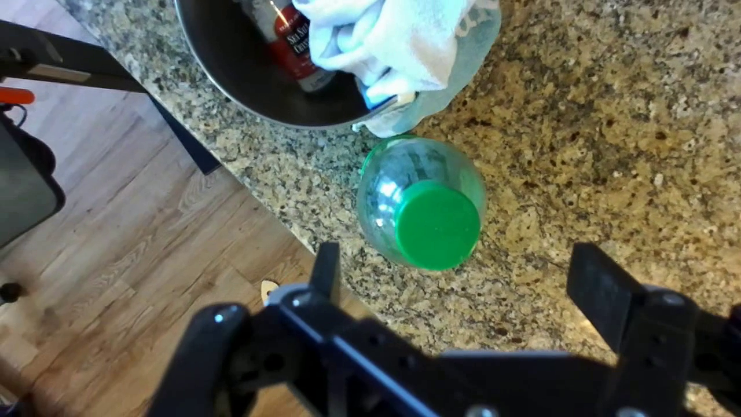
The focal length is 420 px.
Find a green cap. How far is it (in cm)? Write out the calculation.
Location: (438, 223)
Edges: (422, 268), (449, 188)
Size in the image = sqrt((449 - 422)**2 + (268 - 188)**2) = 84 px
Real size ~ 4.1 cm
Distance = focal length * real size / size in the image = 420 * 4.1 / 84 = 20.5 cm
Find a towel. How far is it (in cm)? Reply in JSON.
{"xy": [413, 58], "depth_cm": 27.1}
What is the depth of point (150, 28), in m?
0.423
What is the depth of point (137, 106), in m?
1.303
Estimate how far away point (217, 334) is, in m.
0.099
